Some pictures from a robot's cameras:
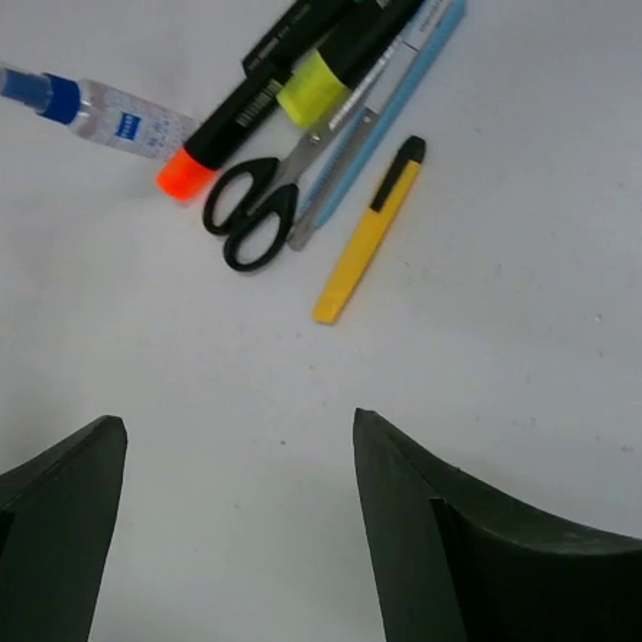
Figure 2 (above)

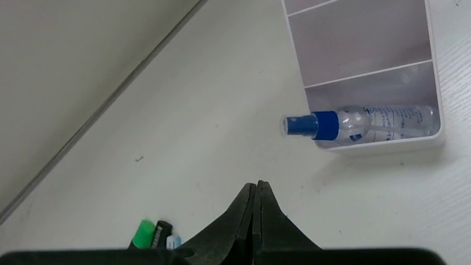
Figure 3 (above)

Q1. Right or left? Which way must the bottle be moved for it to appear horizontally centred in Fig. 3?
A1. Left.

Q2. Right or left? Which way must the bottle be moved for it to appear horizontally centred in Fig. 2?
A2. Right.

